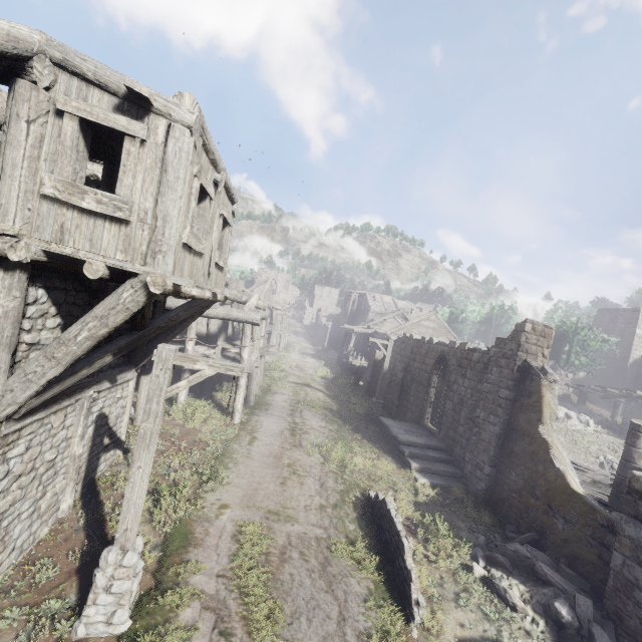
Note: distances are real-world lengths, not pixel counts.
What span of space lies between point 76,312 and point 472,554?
11.6 meters

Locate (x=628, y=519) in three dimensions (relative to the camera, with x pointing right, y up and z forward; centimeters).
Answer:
(694, -447, 724)

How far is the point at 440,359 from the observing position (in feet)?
55.8

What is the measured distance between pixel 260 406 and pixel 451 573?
34.6 feet

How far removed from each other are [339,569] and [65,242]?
8504mm

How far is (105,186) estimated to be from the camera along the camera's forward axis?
715 cm

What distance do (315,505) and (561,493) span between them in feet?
23.2

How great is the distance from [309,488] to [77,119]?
34.2 ft

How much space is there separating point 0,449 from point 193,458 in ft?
18.8

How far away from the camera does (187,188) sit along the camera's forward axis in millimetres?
5551

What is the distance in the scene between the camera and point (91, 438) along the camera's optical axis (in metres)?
8.05

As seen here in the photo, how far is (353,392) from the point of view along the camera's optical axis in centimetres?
2433

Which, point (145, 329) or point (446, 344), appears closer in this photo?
point (145, 329)

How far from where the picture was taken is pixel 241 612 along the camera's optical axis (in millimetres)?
5910

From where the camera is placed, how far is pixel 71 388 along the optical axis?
6.76 m

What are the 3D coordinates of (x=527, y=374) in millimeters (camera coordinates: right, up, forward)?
(7290, -1898, 11352)

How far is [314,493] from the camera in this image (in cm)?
993

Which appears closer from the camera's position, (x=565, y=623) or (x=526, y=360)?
(x=565, y=623)

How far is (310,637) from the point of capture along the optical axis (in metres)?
5.75

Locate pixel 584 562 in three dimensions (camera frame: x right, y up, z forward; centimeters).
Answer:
(673, -617, 820)

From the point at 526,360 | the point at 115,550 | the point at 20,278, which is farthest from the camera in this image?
the point at 526,360

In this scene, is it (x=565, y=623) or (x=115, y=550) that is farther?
(x=565, y=623)

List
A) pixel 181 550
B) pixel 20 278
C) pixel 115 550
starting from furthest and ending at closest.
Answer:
pixel 181 550 > pixel 115 550 > pixel 20 278
